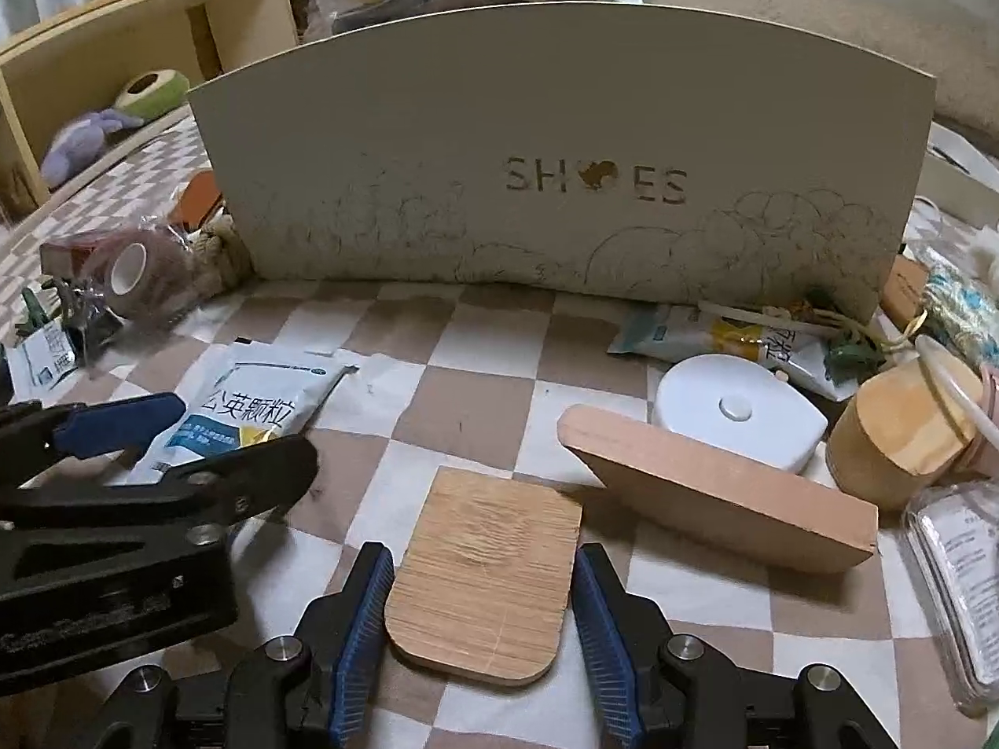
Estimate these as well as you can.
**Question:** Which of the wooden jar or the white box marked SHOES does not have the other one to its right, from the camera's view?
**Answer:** the wooden jar

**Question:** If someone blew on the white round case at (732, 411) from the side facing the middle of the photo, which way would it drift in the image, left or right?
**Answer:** right

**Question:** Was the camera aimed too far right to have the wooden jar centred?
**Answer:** no

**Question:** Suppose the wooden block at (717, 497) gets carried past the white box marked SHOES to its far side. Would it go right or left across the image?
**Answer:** left

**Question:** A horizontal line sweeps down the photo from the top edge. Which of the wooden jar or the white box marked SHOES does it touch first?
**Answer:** the white box marked SHOES

